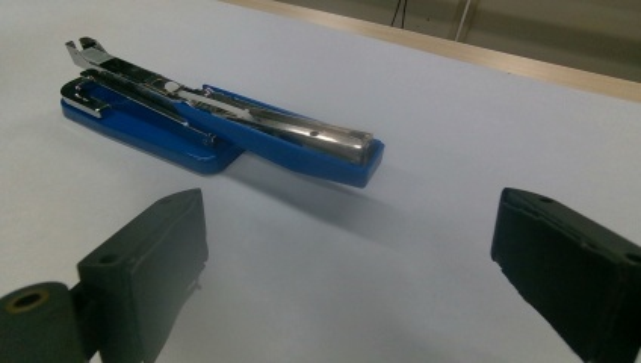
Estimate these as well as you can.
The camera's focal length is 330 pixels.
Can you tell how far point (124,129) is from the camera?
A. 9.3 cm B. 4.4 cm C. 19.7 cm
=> C
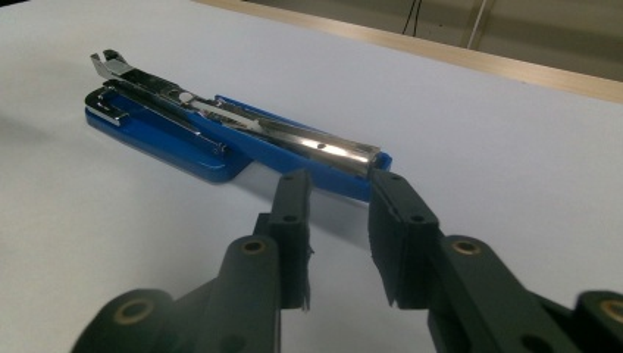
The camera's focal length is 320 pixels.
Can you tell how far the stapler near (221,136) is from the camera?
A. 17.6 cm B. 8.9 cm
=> A
